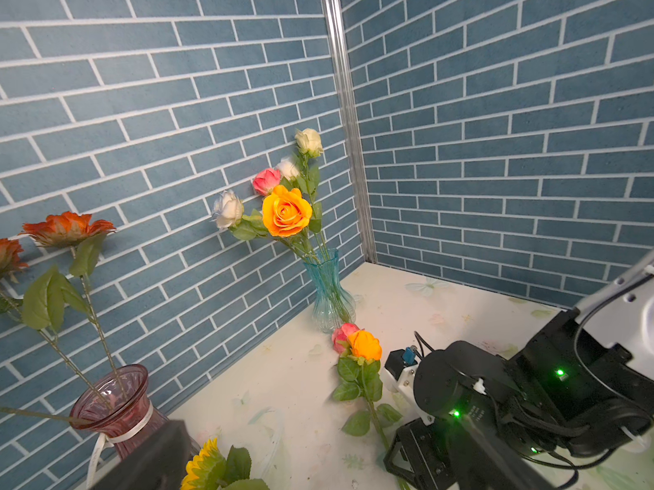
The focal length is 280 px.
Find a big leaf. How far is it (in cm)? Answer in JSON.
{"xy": [88, 248], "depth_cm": 40.3}
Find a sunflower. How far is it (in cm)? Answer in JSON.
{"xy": [207, 467], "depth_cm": 41.5}
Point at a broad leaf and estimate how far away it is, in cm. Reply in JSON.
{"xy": [358, 425], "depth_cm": 48.4}
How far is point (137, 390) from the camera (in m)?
0.373
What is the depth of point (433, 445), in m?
0.311
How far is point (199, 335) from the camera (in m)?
0.649
